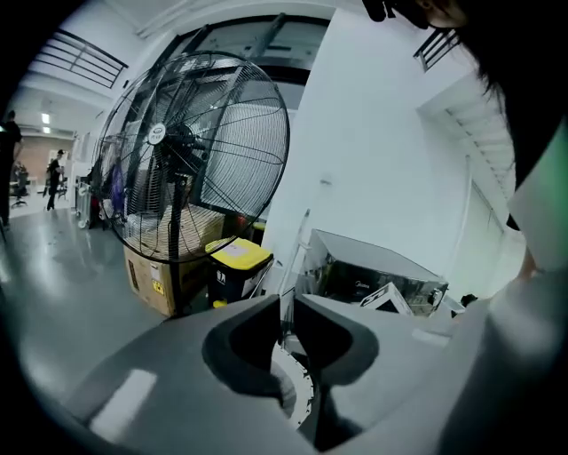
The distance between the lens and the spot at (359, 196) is 96.8 centimeters.
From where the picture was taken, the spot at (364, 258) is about 41.8 centimeters away.
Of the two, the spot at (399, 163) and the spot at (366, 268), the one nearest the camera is the spot at (366, 268).
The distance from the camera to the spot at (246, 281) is 82.3 centimeters.
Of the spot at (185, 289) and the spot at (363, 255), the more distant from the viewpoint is the spot at (185, 289).
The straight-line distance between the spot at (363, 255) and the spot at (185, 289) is 114.4 centimeters.
